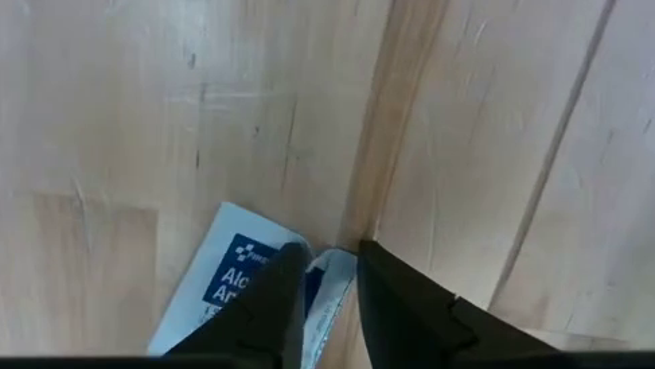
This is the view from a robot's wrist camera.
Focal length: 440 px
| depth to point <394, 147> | 9.2 cm. |
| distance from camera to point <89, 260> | 9.7 cm. |
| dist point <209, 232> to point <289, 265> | 2.1 cm. |
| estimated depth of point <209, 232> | 9.7 cm. |
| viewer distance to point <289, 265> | 8.9 cm. |
